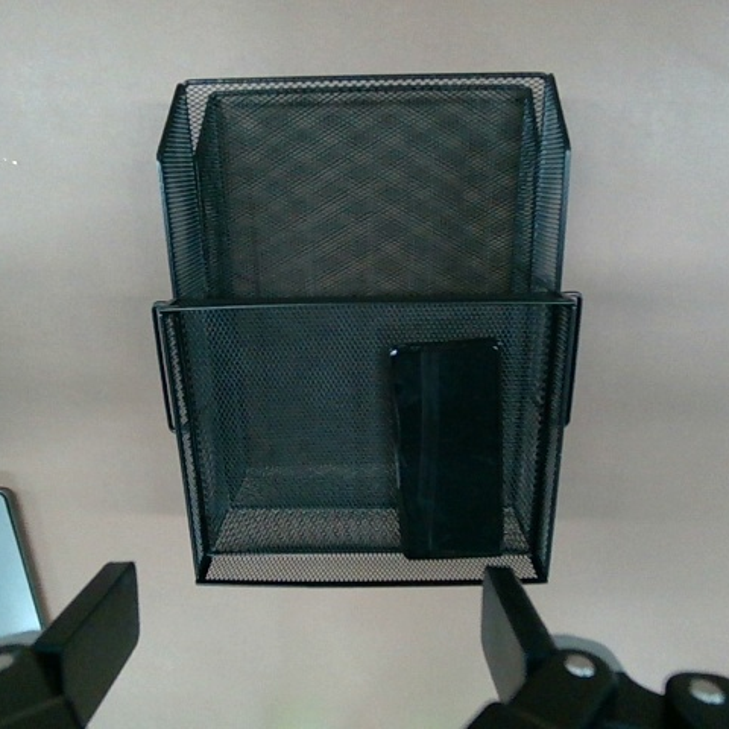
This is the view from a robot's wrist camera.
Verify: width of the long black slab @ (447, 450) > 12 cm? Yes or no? no
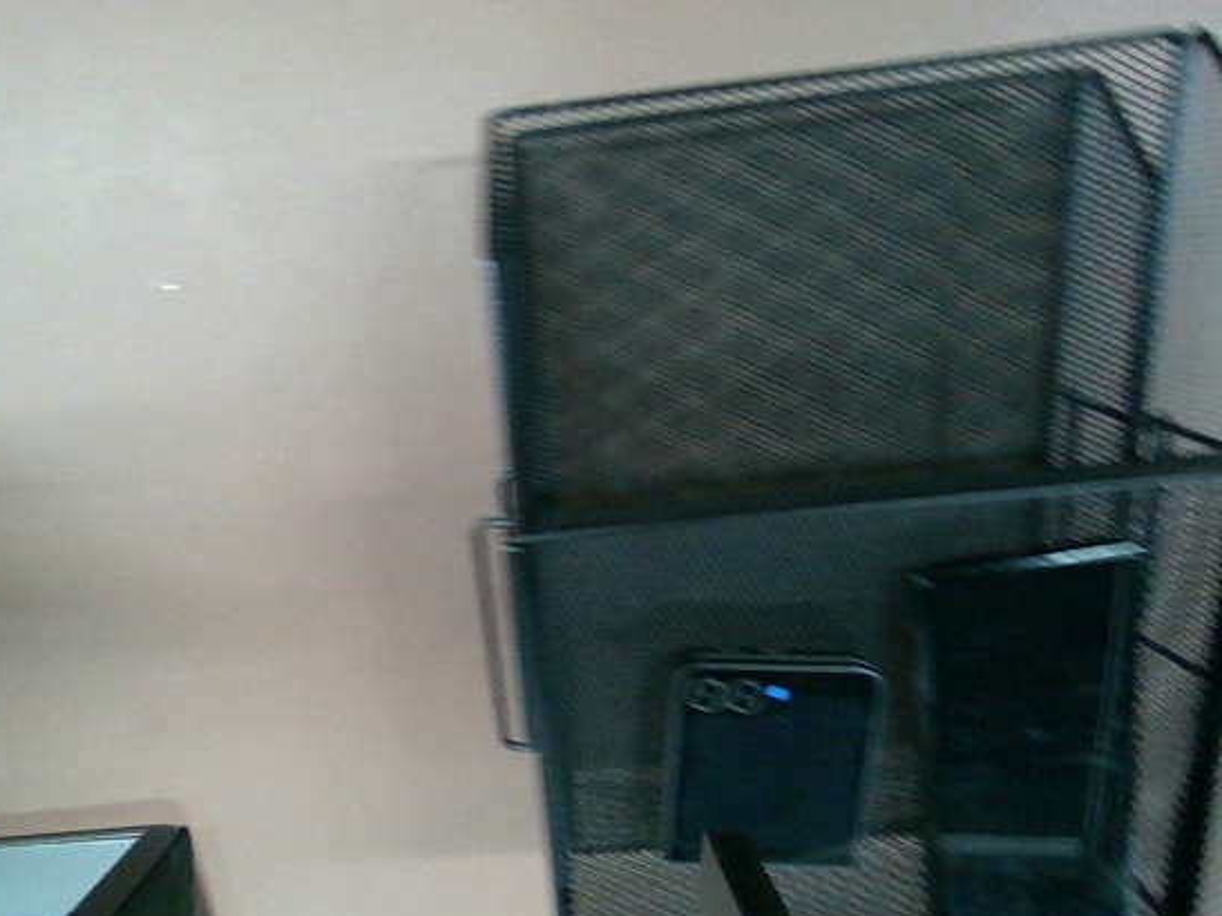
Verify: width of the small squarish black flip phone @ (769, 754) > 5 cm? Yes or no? yes
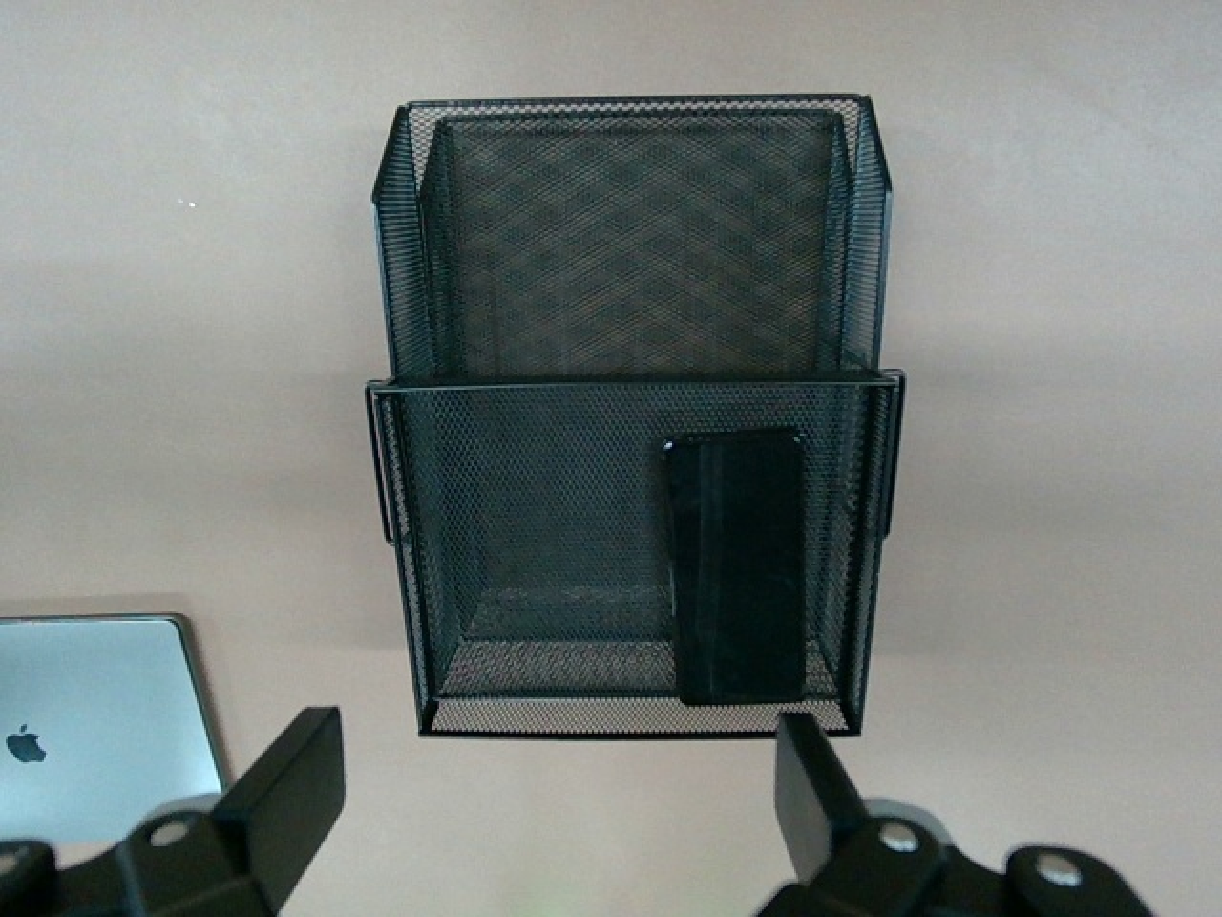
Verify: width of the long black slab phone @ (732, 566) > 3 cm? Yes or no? yes
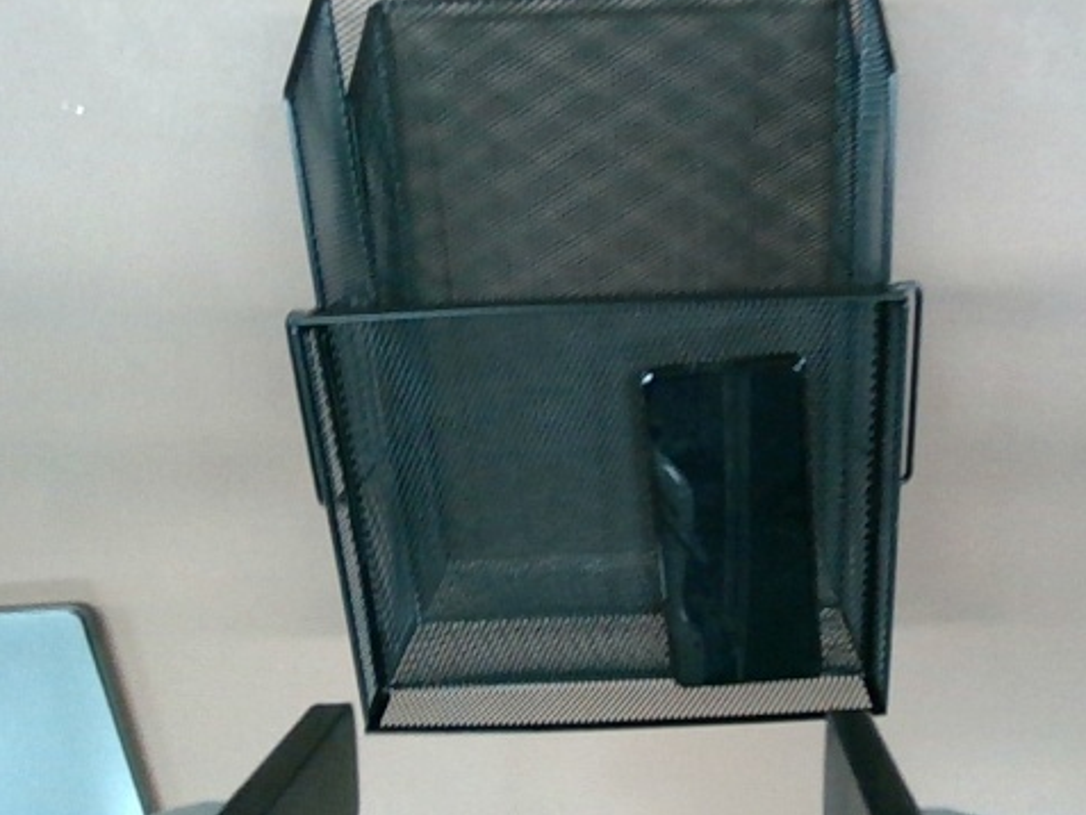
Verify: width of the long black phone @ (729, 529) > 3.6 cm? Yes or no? yes
